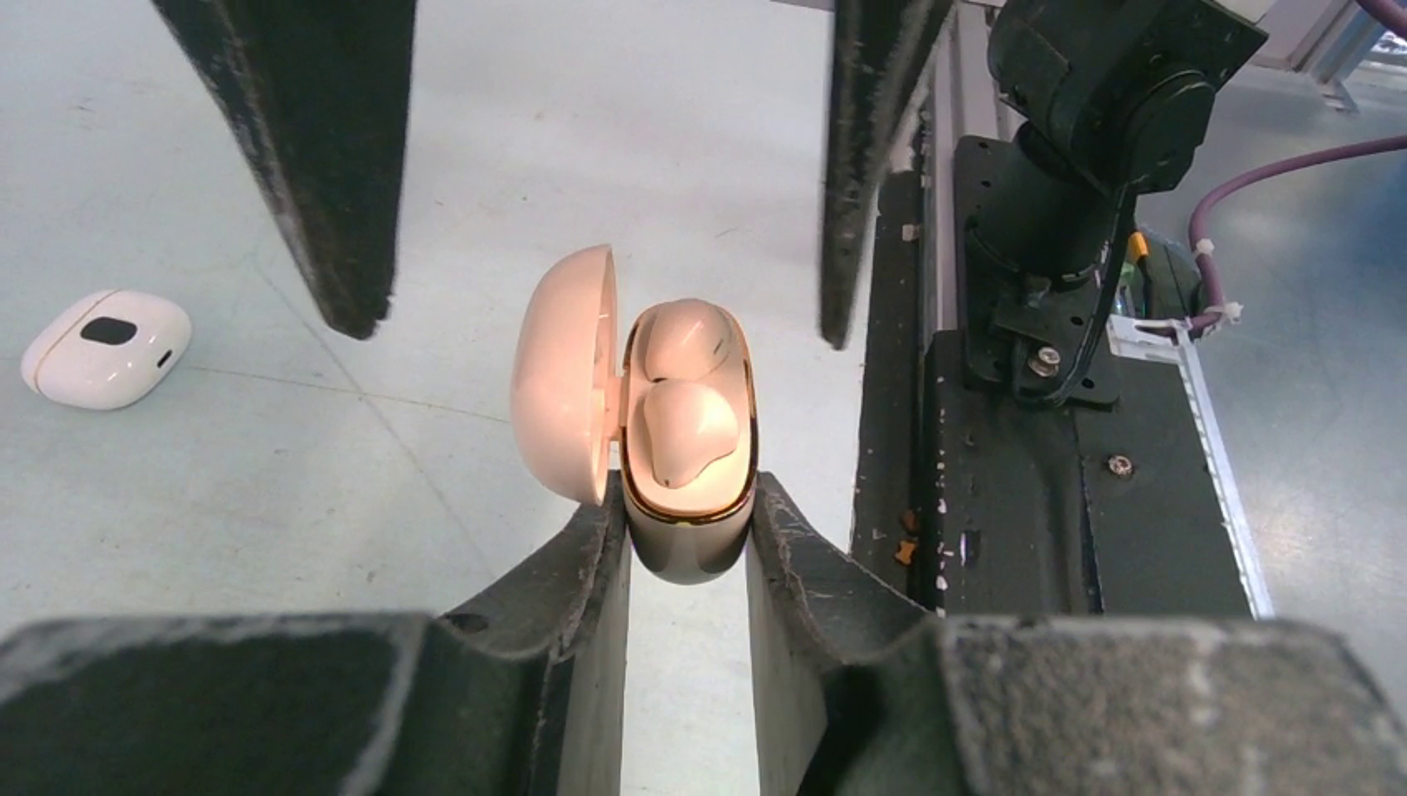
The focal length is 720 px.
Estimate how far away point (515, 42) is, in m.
0.482
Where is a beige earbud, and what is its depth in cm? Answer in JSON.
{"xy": [691, 422], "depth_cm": 10.9}
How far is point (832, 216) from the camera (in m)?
0.107
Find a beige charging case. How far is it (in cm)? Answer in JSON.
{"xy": [578, 402], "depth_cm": 10.4}
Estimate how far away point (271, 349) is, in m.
0.308
